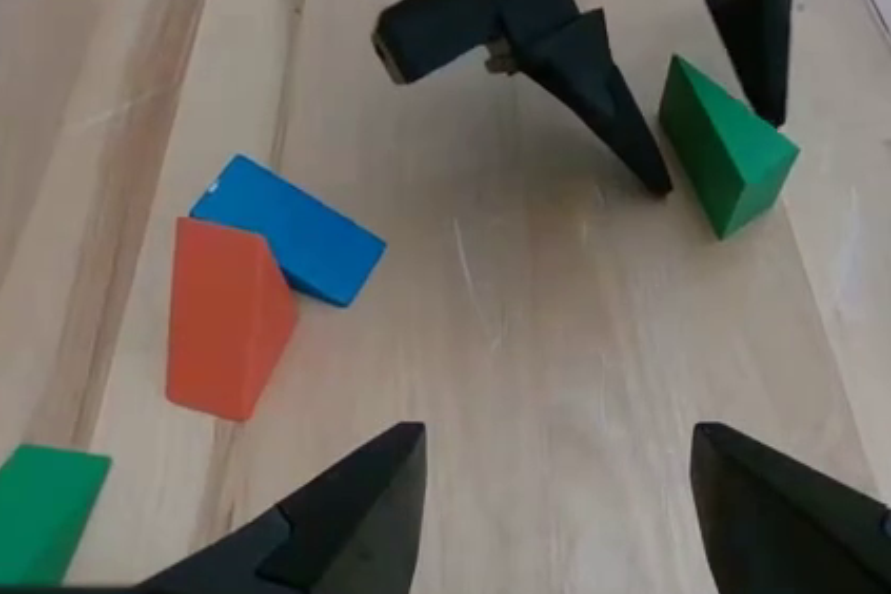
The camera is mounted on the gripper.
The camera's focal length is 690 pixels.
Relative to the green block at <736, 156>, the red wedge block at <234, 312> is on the left in the image.
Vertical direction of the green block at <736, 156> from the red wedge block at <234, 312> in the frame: up
